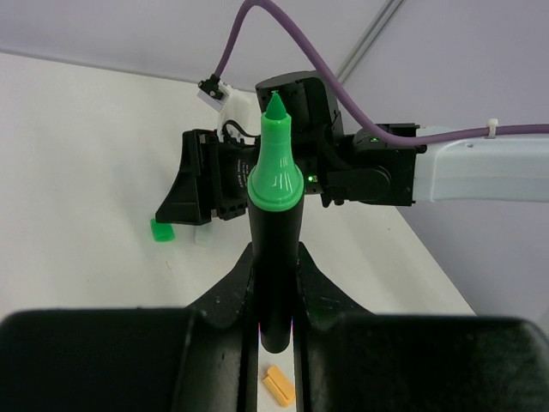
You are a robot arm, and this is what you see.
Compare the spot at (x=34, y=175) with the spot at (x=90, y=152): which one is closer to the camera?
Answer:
Should be the spot at (x=34, y=175).
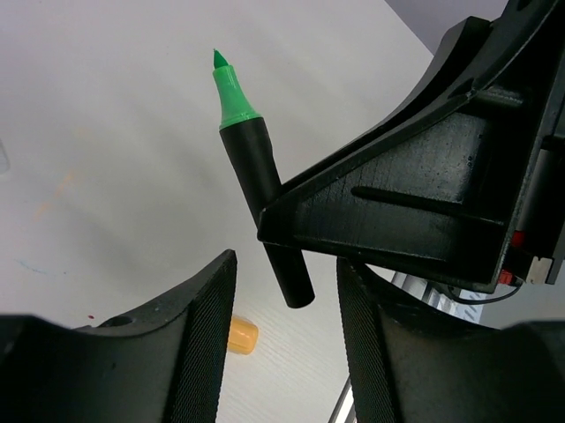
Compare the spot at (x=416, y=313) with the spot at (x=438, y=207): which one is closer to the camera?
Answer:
Should be the spot at (x=416, y=313).
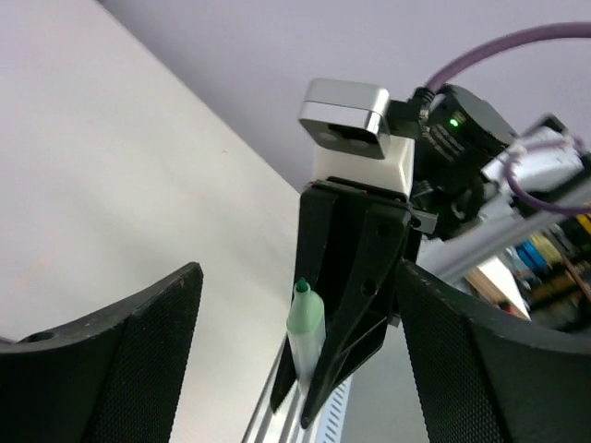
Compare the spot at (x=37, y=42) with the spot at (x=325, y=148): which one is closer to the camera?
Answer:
Should be the spot at (x=325, y=148).
